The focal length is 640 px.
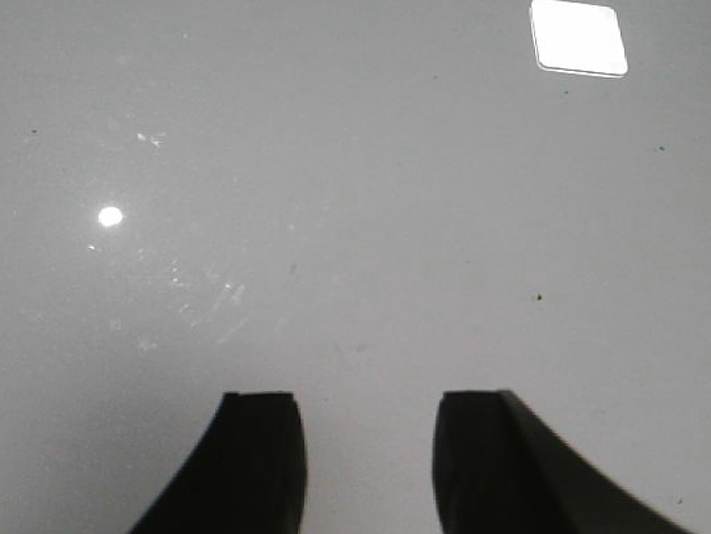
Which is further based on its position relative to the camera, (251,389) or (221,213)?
(221,213)

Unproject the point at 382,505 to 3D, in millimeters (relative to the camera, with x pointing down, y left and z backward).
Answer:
(121, -14, -329)

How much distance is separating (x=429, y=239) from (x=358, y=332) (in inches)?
3.10

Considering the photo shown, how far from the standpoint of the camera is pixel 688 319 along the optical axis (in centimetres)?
40.3

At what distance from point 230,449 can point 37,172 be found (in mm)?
355

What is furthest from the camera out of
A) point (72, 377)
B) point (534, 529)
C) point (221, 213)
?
point (221, 213)

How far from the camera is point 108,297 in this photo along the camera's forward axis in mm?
360

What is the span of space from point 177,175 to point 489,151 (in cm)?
20.8

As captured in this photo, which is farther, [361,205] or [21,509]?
[361,205]

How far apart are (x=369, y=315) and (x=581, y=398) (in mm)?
129

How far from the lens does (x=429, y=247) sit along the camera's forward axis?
1.320ft

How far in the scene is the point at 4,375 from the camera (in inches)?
13.14

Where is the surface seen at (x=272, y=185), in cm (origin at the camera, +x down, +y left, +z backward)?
(-5.1, 5.3, -40.8)

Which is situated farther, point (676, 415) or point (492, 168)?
point (492, 168)

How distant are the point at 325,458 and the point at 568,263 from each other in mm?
196

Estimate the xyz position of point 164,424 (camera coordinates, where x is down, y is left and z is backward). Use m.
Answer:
(0.081, 0.098, -0.333)

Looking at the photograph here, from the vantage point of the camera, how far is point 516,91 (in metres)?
0.472

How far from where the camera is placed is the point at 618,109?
1.565 ft

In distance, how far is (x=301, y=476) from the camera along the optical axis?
0.104 m

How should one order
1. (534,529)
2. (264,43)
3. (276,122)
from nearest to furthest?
(534,529) < (276,122) < (264,43)

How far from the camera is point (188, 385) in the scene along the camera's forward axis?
344mm

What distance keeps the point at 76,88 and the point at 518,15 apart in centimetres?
33.1

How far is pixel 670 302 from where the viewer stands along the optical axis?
1.336 feet
